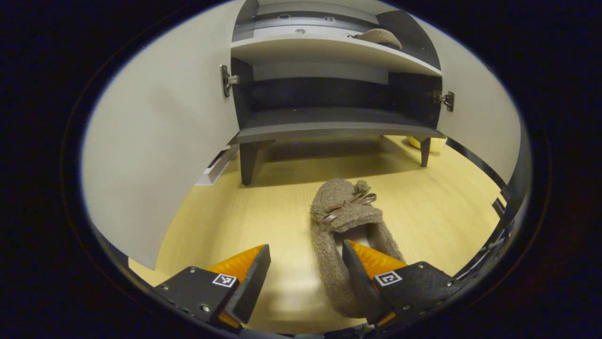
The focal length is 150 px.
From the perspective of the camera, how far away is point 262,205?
0.248 meters

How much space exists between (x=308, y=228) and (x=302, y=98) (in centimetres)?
39.4

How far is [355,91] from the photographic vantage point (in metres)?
0.397

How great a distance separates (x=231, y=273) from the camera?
78mm

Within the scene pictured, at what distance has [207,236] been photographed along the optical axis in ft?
0.638

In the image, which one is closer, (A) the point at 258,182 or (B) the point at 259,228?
(B) the point at 259,228

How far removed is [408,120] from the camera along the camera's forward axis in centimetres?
30.7

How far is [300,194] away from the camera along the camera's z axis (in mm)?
271

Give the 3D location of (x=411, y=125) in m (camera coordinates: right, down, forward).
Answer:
(0.255, -0.123, 0.270)

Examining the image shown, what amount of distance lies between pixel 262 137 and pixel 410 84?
1.495 feet

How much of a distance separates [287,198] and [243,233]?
10.2cm

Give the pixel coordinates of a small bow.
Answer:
[340, 208]

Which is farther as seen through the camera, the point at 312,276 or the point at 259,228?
the point at 259,228

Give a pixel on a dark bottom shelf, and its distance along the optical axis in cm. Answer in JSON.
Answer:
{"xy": [329, 122], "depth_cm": 26.0}

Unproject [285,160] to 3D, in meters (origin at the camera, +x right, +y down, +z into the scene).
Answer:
(-0.042, -0.033, 0.372)

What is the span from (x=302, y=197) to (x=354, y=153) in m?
0.219

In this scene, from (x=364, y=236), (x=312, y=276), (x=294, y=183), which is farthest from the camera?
(x=294, y=183)

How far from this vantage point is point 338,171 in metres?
0.328

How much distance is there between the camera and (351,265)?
0.103 m
